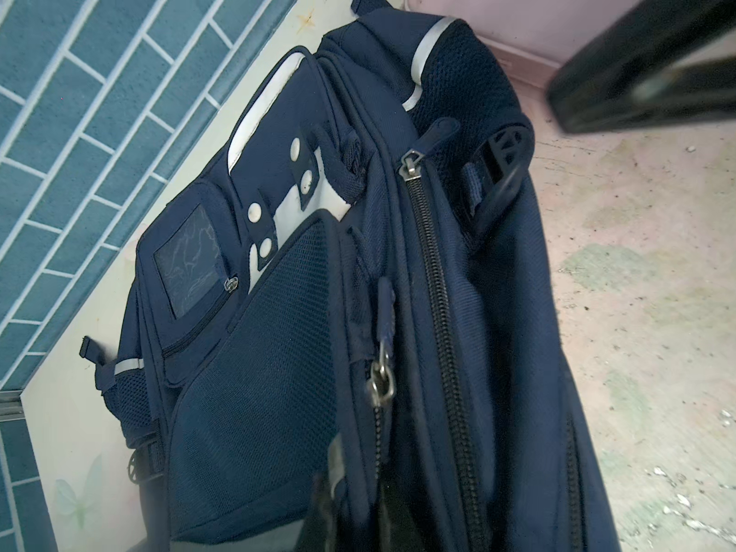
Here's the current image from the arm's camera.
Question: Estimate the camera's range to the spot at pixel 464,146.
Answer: 14.3 cm

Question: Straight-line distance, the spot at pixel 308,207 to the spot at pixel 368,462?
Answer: 13.5 cm

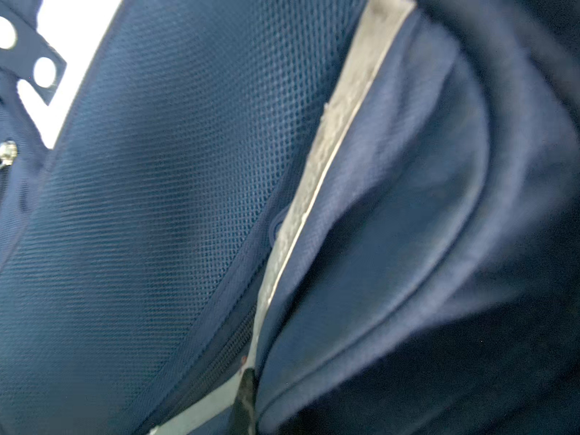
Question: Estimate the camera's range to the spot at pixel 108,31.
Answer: 9.7 cm

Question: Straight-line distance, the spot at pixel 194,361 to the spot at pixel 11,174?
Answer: 13.2 cm

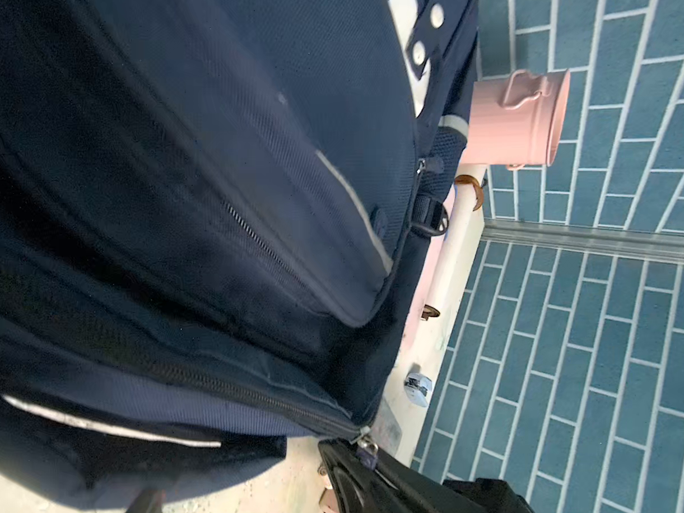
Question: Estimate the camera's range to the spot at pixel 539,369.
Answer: 80.2 cm

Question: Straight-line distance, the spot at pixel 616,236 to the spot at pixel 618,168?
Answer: 19.1 cm

